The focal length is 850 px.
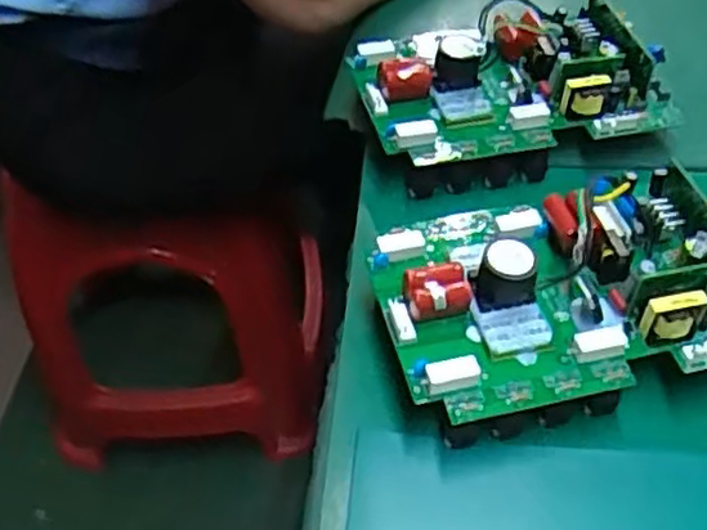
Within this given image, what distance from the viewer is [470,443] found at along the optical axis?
378 mm

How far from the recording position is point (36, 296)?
1013mm

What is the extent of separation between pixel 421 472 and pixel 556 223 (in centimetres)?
14.0

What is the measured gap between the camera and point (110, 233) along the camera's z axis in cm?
92.5

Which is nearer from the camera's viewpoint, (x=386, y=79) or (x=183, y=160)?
(x=386, y=79)

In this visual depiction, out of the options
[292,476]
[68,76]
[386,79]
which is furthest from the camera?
[292,476]

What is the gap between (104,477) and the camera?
3.836 ft

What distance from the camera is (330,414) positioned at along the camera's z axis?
385mm

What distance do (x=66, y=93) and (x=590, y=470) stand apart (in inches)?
24.47

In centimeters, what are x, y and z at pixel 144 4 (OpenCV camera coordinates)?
(-17.2, -21.5, 70.8)

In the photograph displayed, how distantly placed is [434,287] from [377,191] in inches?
4.88

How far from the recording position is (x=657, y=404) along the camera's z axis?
0.388 m

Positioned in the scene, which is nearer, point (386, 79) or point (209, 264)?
point (386, 79)

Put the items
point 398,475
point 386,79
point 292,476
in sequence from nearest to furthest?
1. point 398,475
2. point 386,79
3. point 292,476

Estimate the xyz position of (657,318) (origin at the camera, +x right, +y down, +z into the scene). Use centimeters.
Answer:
(13.3, 2.3, 37.2)

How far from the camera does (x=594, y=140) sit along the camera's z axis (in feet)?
1.598

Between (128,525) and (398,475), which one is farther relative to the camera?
(128,525)

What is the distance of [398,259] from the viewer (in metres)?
0.409

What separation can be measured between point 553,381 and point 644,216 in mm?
112

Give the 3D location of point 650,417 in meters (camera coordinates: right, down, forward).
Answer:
(0.135, 0.069, 0.384)

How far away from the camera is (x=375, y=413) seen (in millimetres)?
382

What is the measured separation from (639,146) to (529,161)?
68 millimetres

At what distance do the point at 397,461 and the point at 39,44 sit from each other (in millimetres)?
537
